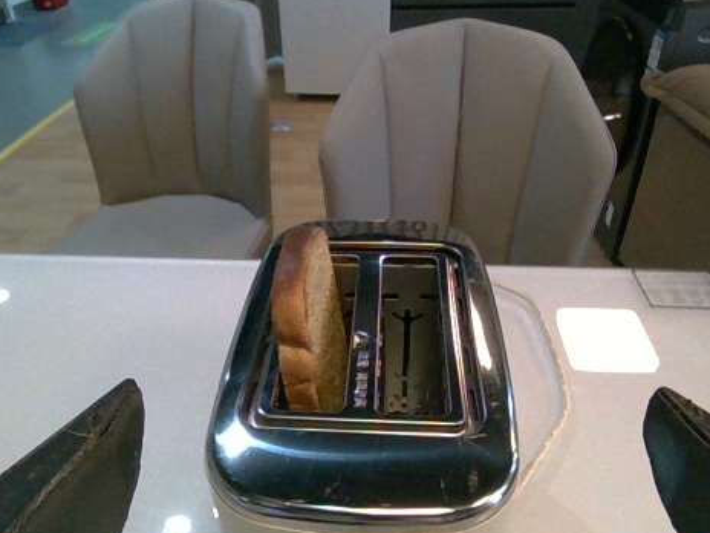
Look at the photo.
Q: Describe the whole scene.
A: A shiny metal-topped appliance with two slots sits on a white table, with a slice of bread sticking up from its left slot. Two padded, light-colored chairs stand behind the table on a wooden floor. Dark gripper fingers show at the left and right edges of the view.
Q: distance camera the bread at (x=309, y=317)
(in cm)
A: 33.2 cm.
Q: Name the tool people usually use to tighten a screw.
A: A screwdriver
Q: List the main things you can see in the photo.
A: Toaster, slice of bread, white table, two chairs
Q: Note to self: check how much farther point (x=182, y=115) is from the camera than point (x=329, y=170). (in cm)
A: 34.9 cm.
